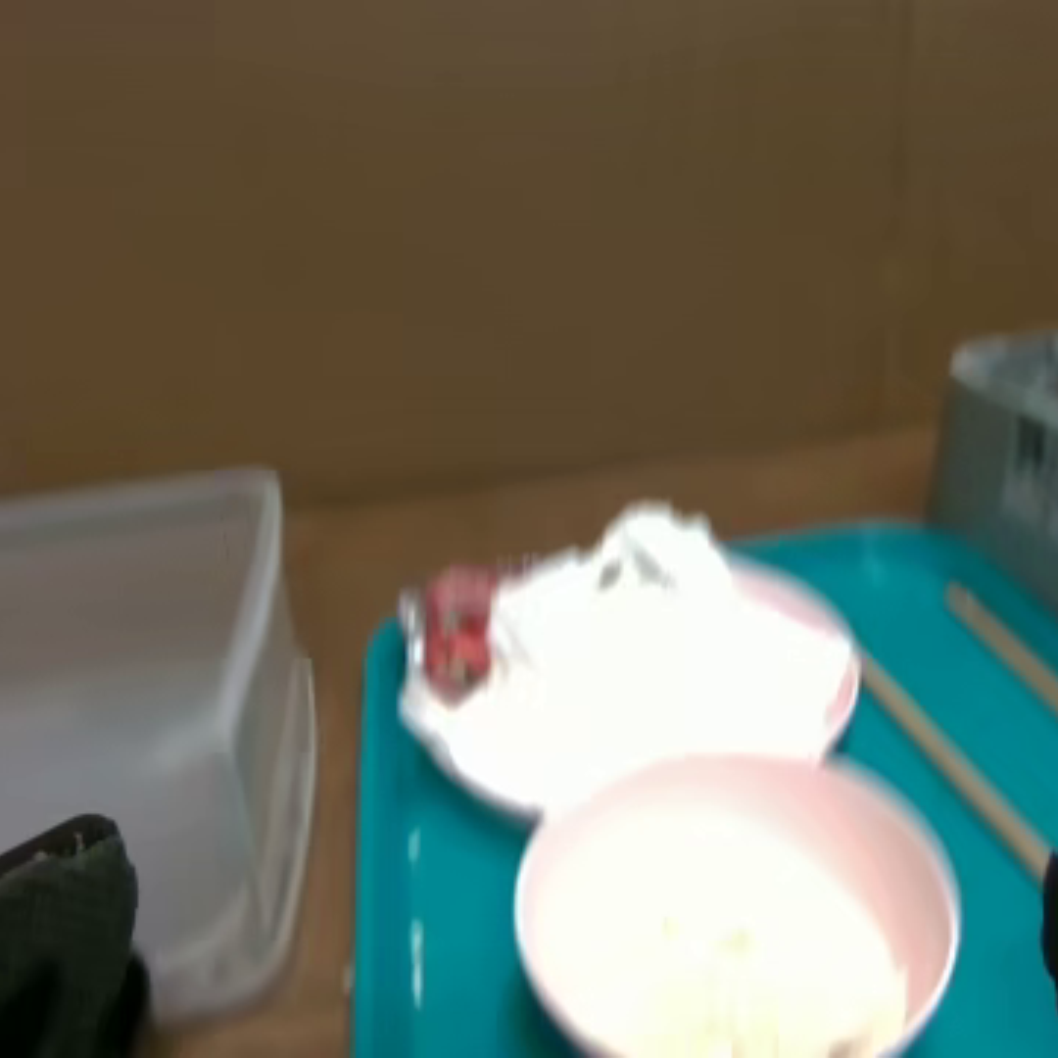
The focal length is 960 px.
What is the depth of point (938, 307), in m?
0.64
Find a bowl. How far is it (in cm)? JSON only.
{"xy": [718, 836], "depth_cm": 30.9}
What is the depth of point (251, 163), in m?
0.53
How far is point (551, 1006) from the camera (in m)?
0.23
